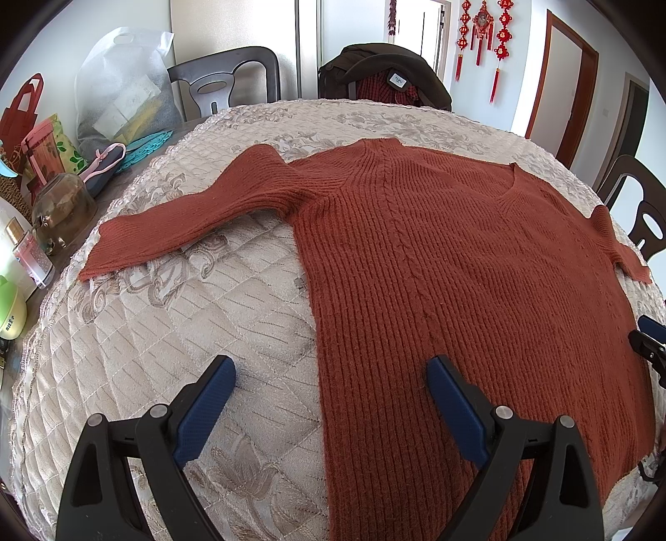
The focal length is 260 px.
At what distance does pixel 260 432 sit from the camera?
0.097 m

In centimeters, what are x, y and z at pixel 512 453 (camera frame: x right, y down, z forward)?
(5.1, 4.6, 4.6)

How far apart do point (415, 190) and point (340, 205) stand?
0.079 m

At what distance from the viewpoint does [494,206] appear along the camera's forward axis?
7.89 inches

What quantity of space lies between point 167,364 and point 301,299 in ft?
0.276

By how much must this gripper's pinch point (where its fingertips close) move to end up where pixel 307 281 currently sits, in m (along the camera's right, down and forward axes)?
(-0.012, -0.037, 0.012)

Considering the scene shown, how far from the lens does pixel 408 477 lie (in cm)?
7.9

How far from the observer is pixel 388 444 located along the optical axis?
8.9 centimetres

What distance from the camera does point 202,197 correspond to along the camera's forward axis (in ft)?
0.631

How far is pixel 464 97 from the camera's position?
209.7 centimetres

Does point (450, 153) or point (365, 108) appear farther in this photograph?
point (365, 108)

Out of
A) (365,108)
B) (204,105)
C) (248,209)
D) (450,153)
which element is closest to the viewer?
(248,209)

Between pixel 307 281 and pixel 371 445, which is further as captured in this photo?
pixel 307 281

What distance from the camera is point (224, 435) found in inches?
3.68

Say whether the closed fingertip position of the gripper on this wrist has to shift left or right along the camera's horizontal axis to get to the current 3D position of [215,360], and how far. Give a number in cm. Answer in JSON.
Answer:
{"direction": "left", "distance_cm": 5.0}

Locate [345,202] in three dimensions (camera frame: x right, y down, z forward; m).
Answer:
(0.012, -0.061, 0.179)

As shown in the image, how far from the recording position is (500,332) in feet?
0.387

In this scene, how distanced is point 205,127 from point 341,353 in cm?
48.4

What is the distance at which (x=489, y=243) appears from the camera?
0.166 meters

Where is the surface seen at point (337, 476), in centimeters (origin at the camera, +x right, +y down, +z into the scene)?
(0.3, 7.5, 8.0)

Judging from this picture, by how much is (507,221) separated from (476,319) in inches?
4.98

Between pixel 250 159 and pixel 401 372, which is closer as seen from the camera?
pixel 401 372

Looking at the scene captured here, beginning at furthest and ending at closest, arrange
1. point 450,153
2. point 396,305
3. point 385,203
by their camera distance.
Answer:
1. point 450,153
2. point 385,203
3. point 396,305

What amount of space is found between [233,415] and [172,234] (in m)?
0.141

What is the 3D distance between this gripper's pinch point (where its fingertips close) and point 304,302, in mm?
30

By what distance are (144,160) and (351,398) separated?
494 millimetres

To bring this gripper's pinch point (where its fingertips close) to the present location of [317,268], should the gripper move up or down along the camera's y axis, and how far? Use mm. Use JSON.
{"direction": "up", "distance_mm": 45}
